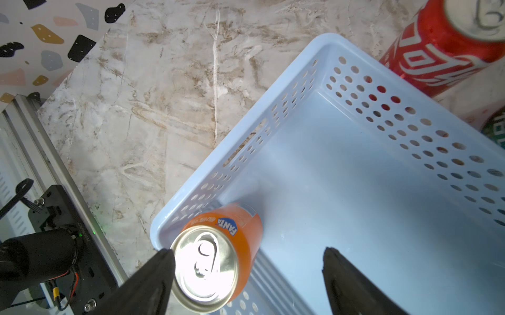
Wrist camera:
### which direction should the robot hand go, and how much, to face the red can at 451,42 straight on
5.5 inches right, 3.9 inches up

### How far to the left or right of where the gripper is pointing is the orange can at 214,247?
1.0 inches left

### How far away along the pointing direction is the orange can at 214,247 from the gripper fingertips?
0.9 inches

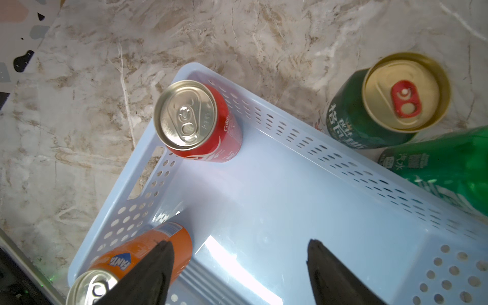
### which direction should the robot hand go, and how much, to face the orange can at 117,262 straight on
4.1 inches left, 2.1 inches down

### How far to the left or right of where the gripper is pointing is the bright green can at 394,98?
4.2 inches right

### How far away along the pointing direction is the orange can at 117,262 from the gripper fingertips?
1.1 inches

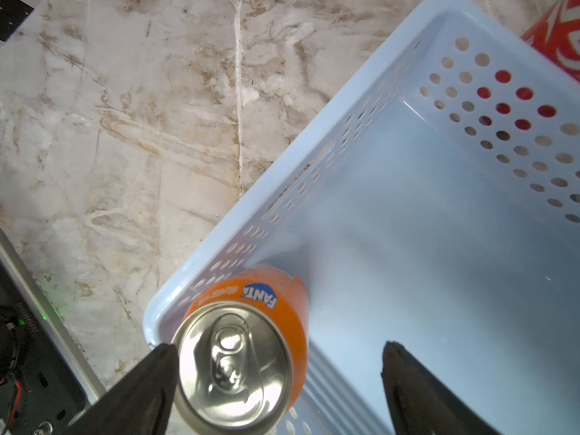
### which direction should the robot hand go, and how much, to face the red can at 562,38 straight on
5.9 inches right, 4.3 inches up

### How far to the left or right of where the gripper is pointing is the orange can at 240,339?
0.7 inches left

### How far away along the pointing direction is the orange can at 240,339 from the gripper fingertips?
0.4 inches

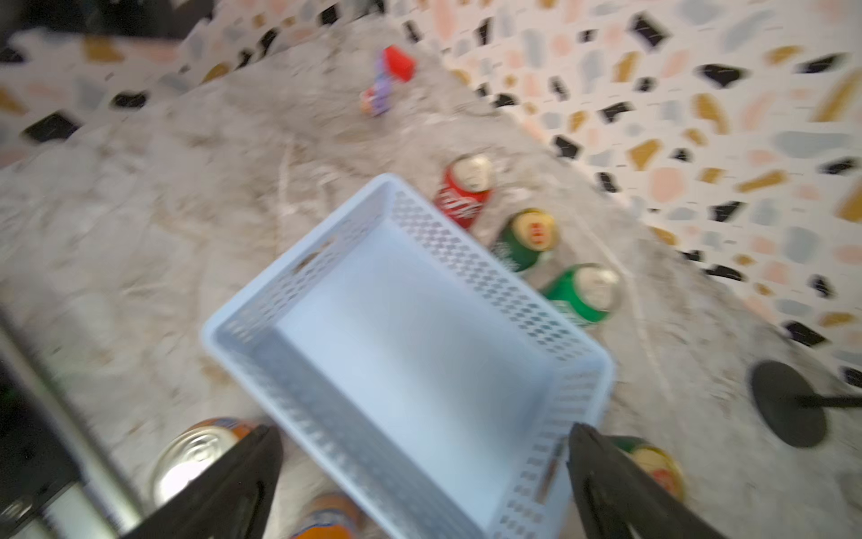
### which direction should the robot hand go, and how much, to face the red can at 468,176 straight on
1.9 inches right, 0.7 inches up

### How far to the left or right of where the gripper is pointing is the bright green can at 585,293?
6.8 inches right

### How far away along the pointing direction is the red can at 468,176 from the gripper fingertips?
12.2 inches

